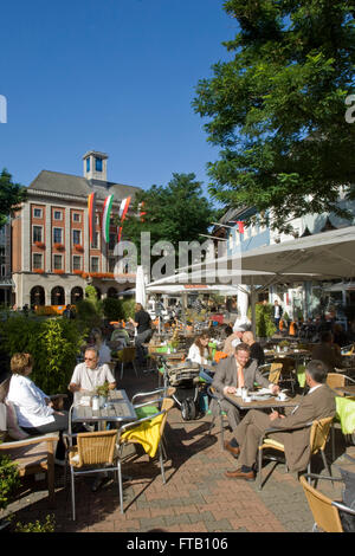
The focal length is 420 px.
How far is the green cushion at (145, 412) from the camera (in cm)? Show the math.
Edge pixels: (136, 413), (158, 410)
Real size ≈ 29.8 cm
Apparent size = √((158 - 136)² + (413 - 410)²) = 22 px
Depth = focal length × real size / apparent size = 420 × 29.8 / 22 = 568.9 cm
